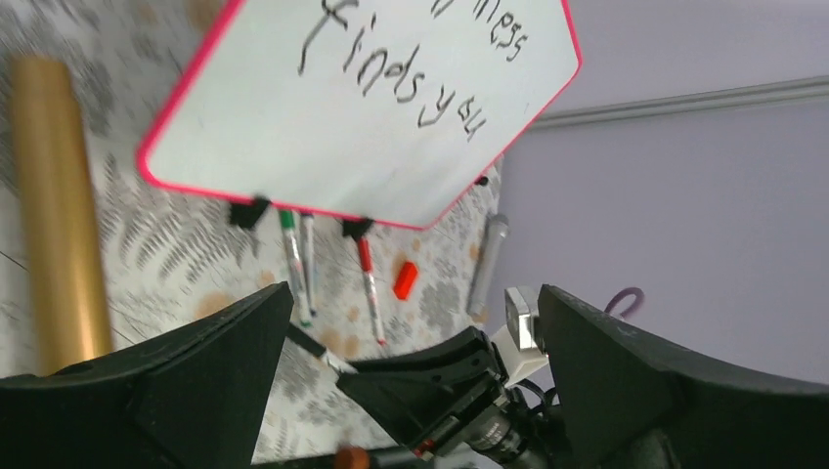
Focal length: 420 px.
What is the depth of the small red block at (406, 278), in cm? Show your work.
Physical size ≈ 5.3 cm
Opposite edges: (398, 296), (414, 263)
Size in the image = sqrt((414 - 398)^2 + (296 - 263)^2) = 37 px
Distance = focal length * physical size / size in the image = 420 * 5.3 / 37 = 60.2 cm
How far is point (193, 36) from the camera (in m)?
0.32
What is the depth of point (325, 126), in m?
0.32
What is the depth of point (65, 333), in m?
0.22
